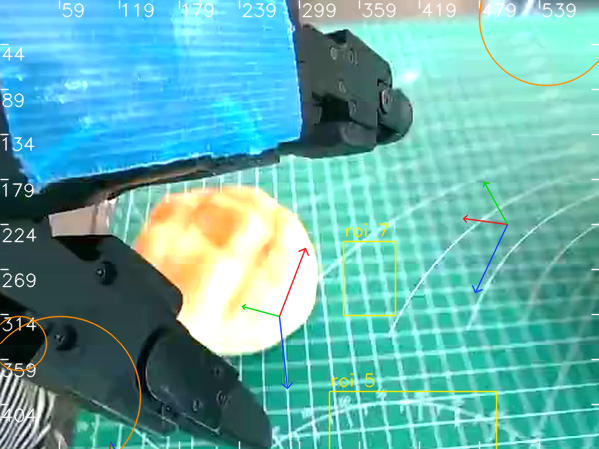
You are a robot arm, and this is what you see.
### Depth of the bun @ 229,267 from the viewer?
approx. 19.5 cm

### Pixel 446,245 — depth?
approx. 25.6 cm

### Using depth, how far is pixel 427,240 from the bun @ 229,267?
approx. 11.3 cm

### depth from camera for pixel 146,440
approx. 20.4 cm

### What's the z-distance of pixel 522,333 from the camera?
approx. 22.7 cm

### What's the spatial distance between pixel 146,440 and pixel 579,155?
approx. 27.2 cm

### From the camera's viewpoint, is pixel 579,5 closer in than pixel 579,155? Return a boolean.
false

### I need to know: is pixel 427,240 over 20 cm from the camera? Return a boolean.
true

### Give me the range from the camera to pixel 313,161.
approx. 28.8 cm

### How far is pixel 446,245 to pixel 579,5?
approx. 95.1 cm

